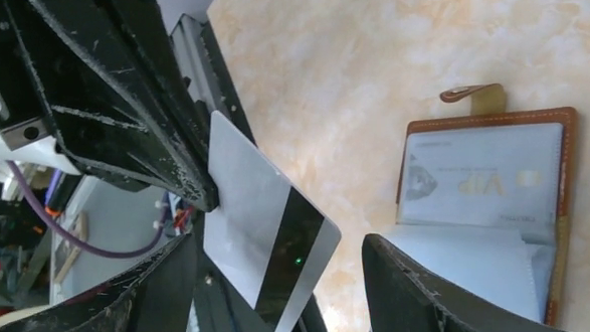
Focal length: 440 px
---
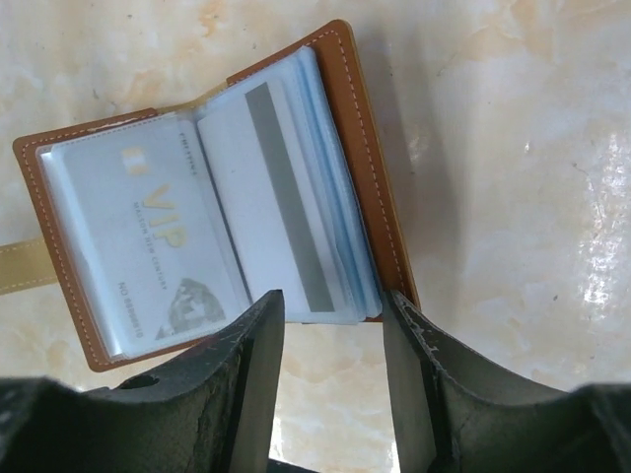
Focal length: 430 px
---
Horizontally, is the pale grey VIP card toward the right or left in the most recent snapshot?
left
